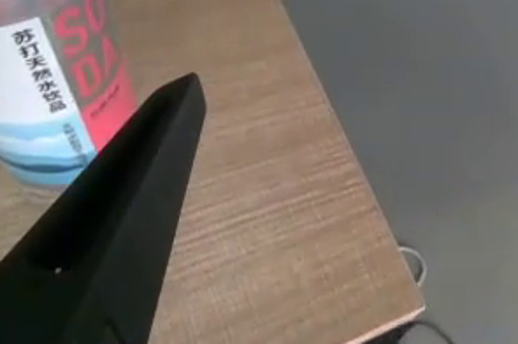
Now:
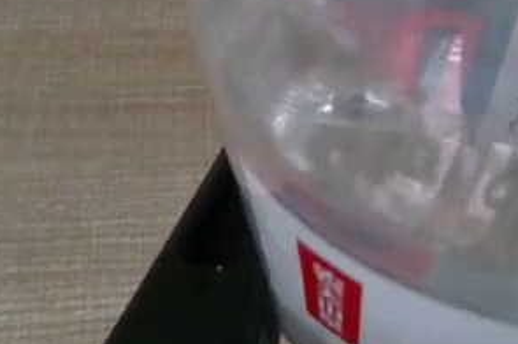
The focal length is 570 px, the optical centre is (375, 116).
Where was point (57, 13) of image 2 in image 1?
out of view
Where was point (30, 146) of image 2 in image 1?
out of view
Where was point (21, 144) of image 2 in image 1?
out of view
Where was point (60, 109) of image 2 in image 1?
out of view
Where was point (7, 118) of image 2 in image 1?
out of view
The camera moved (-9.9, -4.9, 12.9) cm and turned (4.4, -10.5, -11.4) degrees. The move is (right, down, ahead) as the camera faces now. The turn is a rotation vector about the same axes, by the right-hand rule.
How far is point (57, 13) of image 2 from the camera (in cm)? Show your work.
Match in image 1: out of view, so can't triangulate
Estimated depth ≈ 20.6 cm
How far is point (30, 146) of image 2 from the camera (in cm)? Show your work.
Match in image 1: out of view, so can't triangulate
Estimated depth ≈ 17.8 cm
